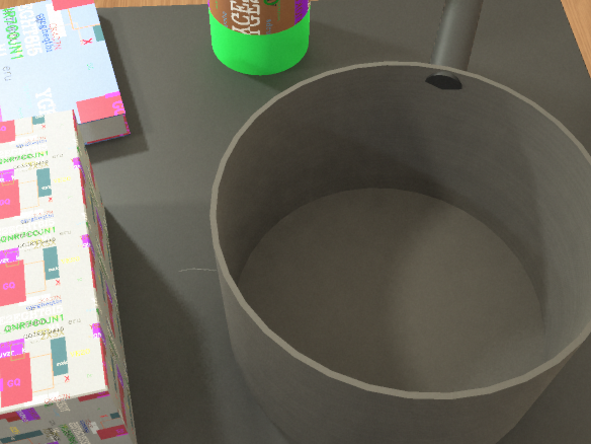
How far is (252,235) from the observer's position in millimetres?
488

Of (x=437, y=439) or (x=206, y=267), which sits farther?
(x=206, y=267)

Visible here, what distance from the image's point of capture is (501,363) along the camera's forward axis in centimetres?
46.0

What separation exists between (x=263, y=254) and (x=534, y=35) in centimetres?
29.6

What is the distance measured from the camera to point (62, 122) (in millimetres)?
439

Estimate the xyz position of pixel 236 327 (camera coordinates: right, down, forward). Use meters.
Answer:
(-0.030, 0.053, 0.394)

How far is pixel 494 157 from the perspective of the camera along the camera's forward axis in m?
0.470

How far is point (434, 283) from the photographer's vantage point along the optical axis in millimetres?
489

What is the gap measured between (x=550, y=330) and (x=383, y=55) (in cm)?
25.7

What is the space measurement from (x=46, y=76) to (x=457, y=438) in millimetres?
375

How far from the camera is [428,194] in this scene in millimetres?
526

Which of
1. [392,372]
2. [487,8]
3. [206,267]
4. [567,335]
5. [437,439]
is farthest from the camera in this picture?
[487,8]

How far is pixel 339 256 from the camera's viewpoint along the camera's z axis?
19.65 inches

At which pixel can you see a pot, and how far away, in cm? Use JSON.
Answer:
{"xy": [408, 253], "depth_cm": 50.1}

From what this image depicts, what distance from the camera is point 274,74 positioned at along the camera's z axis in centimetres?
59.5

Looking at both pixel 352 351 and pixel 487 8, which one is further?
pixel 487 8

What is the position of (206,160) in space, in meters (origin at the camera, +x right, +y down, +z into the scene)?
(-0.062, -0.043, 0.547)

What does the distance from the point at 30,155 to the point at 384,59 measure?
293mm
